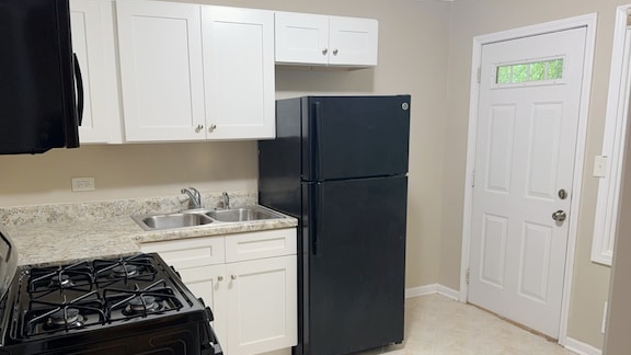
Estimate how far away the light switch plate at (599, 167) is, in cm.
290.3
